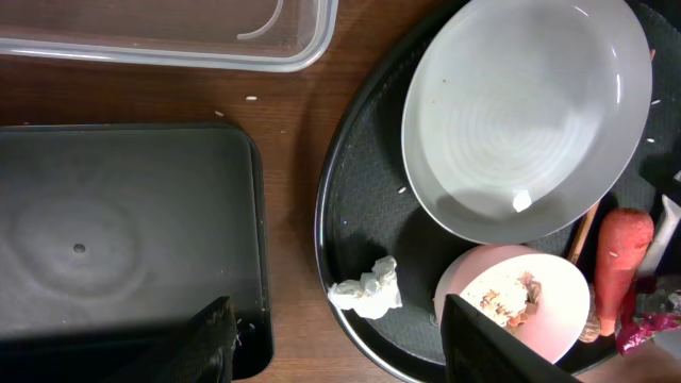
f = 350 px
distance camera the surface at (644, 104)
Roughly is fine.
10 inches
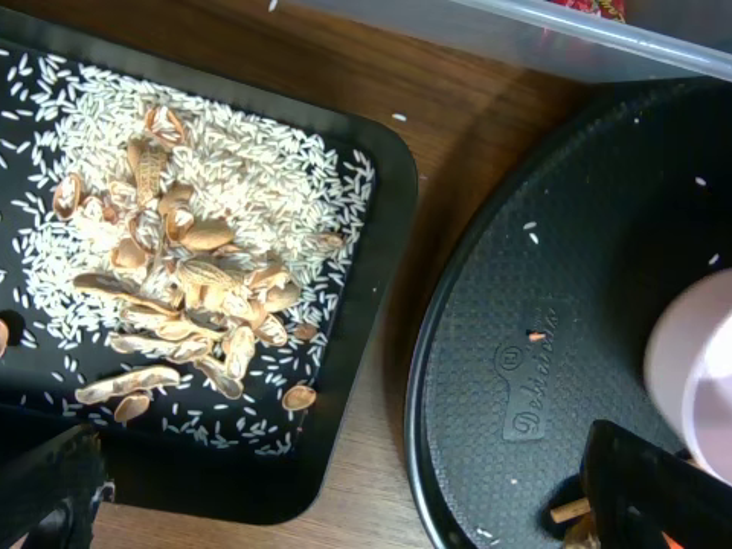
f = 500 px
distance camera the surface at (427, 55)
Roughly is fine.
9 inches
